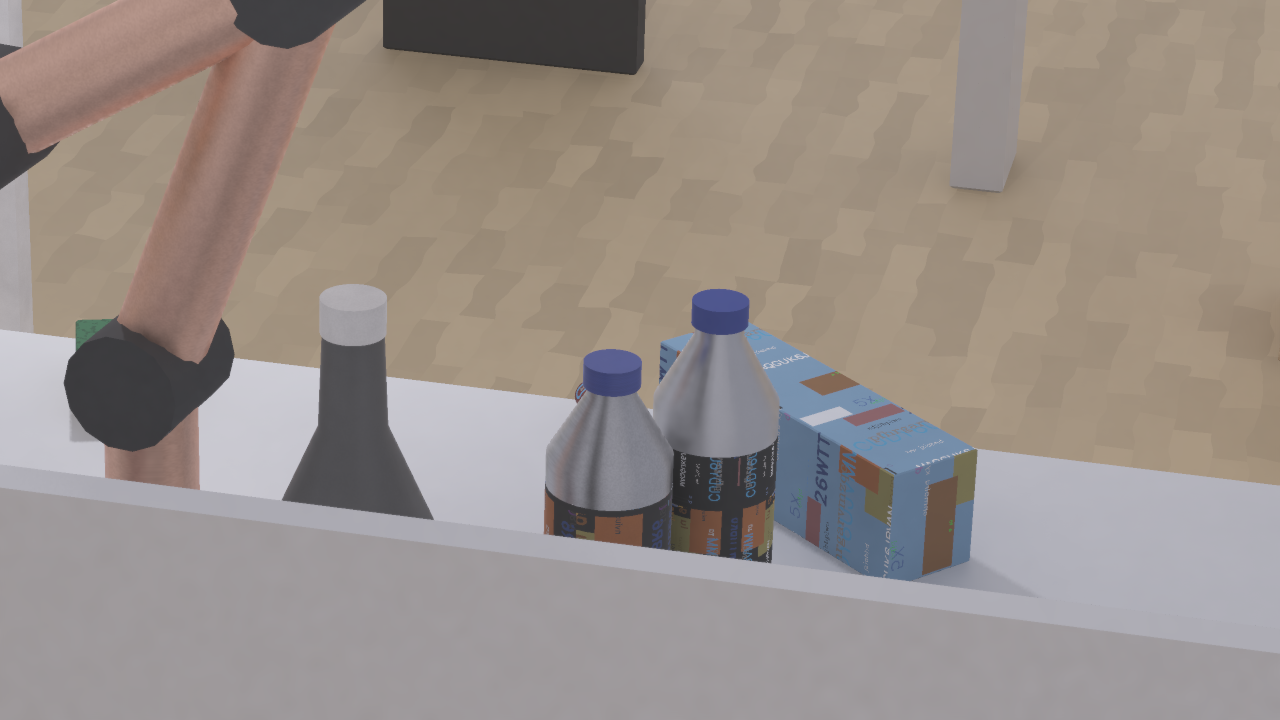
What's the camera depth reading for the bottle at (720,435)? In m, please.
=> Around 2.06 m.
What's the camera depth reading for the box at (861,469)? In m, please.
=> Around 2.16 m.
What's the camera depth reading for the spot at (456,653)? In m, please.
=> Around 1.60 m.
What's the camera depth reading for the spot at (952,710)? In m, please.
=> Around 1.56 m.
